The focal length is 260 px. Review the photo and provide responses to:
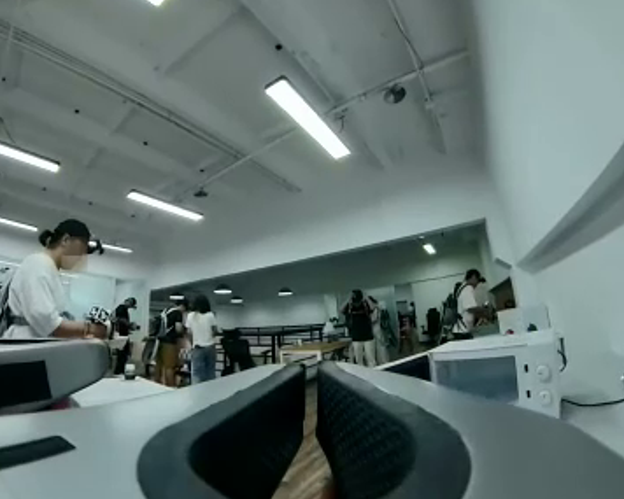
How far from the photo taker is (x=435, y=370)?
0.852 meters

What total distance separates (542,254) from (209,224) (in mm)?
5795

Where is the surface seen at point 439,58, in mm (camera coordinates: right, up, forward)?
(1099, 1630, 1828)

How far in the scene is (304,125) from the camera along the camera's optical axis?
219.2 centimetres

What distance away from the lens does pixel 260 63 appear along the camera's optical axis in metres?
2.116

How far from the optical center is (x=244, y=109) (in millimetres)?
2684

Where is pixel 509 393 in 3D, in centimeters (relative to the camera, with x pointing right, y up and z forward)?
(69.2, -52.0, 75.8)

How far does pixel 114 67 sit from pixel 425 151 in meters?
3.790

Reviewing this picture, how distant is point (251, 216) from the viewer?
499.3 cm

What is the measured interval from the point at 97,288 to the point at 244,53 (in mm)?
5975

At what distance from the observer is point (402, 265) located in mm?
5183

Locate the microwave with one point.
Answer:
[502, 366]

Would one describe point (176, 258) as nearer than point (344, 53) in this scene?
No

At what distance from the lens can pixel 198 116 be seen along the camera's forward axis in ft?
8.792

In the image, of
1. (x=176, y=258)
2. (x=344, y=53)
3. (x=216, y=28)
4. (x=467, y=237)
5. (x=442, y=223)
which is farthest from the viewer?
(x=176, y=258)

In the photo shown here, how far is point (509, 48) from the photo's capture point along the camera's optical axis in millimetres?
946

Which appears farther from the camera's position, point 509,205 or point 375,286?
point 375,286

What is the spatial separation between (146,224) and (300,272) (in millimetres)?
3987
